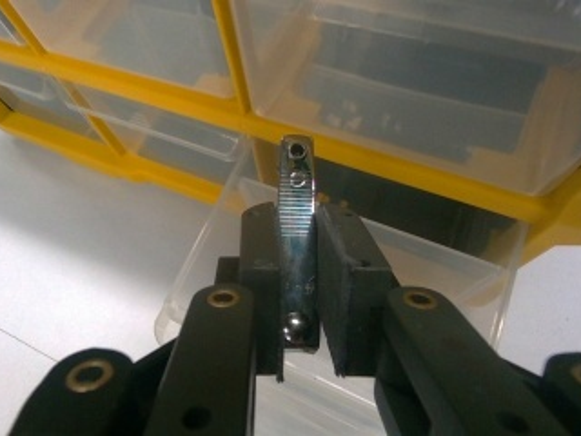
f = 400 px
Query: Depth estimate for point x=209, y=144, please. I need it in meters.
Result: 0.192
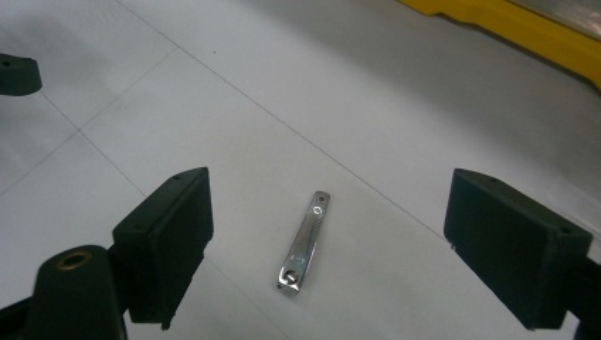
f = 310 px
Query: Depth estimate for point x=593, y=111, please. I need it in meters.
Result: 0.190
